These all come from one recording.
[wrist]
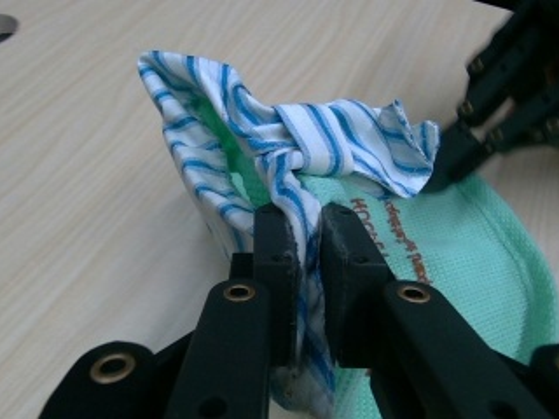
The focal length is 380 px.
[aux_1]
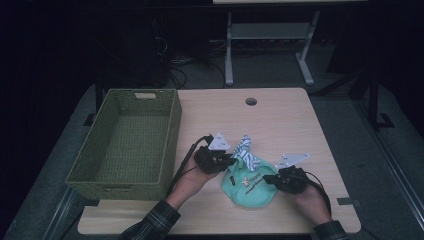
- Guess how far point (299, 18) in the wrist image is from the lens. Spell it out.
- thirty-three centimetres
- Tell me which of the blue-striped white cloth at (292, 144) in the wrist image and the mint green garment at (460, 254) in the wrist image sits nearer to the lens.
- the blue-striped white cloth
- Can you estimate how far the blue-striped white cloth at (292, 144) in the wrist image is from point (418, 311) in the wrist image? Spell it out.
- five centimetres
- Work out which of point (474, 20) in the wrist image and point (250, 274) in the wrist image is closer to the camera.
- point (250, 274) in the wrist image
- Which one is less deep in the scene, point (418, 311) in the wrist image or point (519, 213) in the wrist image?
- point (418, 311) in the wrist image
